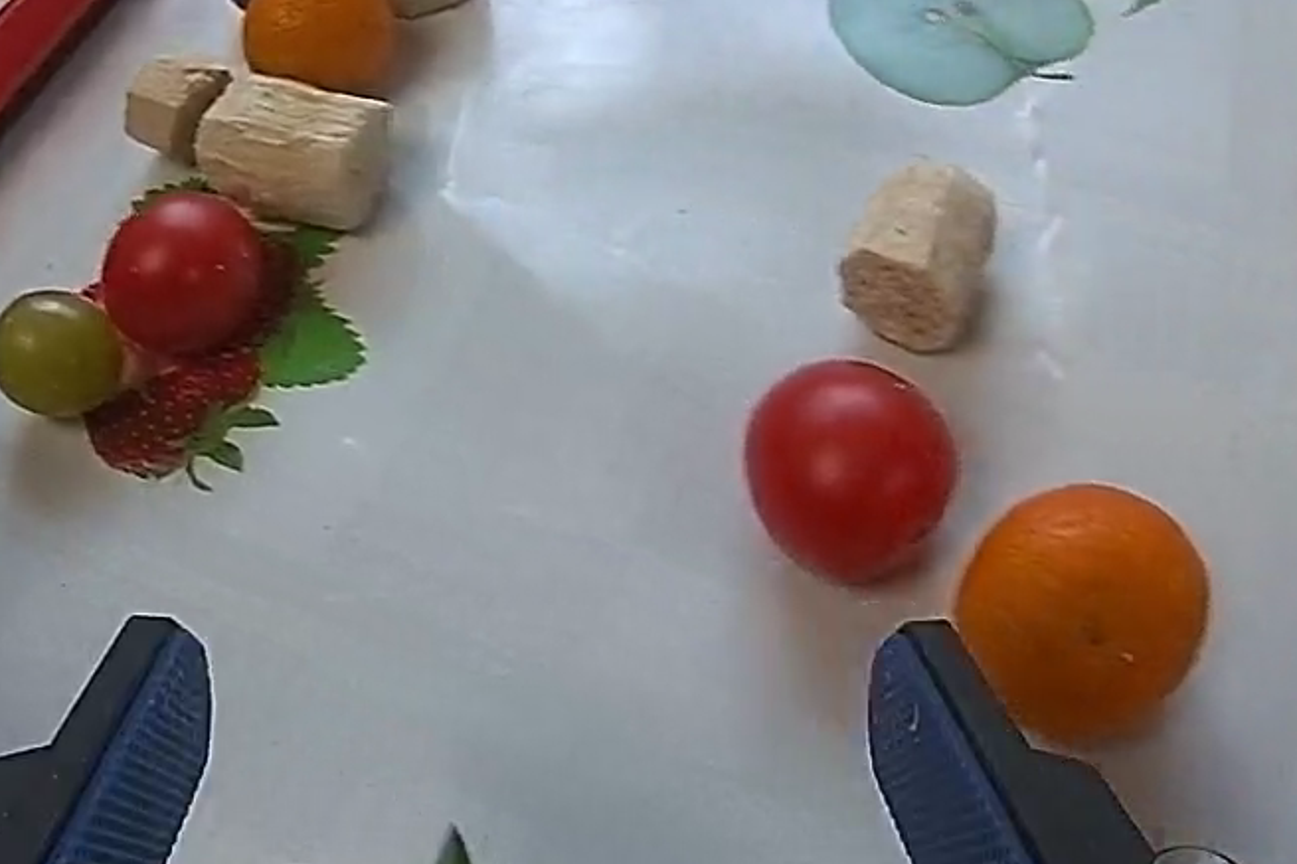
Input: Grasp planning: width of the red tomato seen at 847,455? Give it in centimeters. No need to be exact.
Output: About 3 centimeters across.
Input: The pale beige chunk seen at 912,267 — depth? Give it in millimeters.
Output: The depth is 191 millimeters.
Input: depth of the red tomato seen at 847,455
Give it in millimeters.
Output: That's 170 millimeters.
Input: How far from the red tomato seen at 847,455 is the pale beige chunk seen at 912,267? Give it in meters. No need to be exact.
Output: My estimate is 0.04 meters.
